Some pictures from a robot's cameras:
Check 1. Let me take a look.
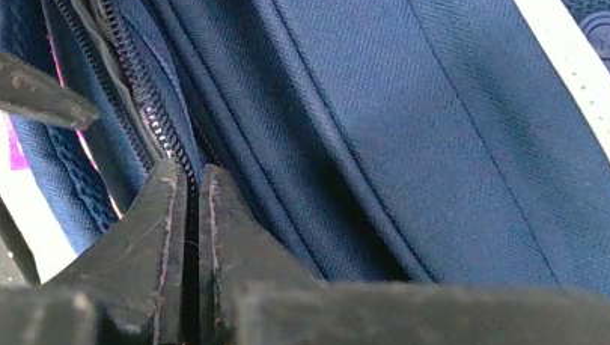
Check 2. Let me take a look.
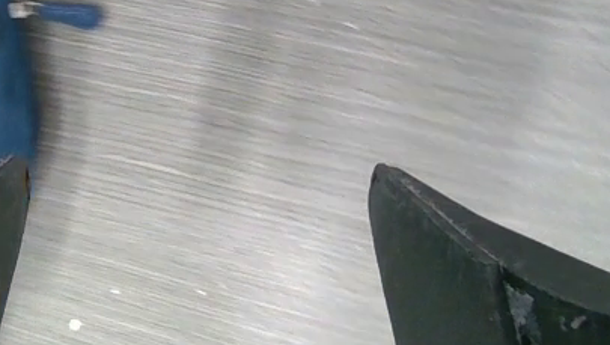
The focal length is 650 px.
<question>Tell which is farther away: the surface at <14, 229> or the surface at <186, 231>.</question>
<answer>The surface at <186, 231>.</answer>
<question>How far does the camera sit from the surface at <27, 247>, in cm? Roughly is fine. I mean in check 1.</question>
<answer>Roughly 35 cm.</answer>
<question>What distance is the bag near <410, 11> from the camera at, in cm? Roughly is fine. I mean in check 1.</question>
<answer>Roughly 16 cm.</answer>
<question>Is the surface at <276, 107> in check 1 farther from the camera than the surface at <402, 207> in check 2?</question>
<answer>Yes.</answer>
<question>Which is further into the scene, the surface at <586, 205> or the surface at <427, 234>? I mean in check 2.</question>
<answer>The surface at <586, 205>.</answer>
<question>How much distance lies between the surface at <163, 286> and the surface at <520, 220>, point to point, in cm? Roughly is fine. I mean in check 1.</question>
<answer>Roughly 10 cm.</answer>
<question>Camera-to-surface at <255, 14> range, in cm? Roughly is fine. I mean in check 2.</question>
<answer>Roughly 31 cm.</answer>
